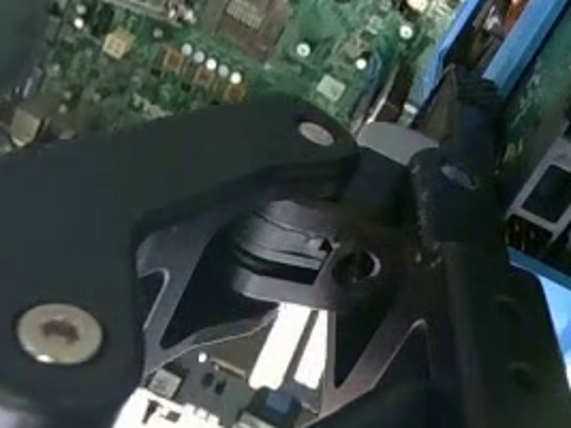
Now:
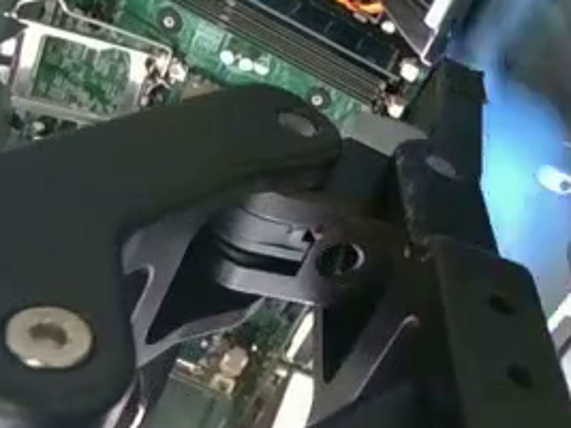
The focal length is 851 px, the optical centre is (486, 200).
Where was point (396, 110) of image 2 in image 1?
[415, 6]
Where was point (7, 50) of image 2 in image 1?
out of view
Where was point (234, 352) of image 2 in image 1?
hidden
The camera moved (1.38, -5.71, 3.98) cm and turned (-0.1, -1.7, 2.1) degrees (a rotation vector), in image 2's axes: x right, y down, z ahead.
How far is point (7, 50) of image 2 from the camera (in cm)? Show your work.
In image 1: out of view, so can't triangulate
Depth ≈ 36.9 cm
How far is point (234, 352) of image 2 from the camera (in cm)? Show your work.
In image 1: hidden, so can't triangulate
Depth ≈ 46.1 cm
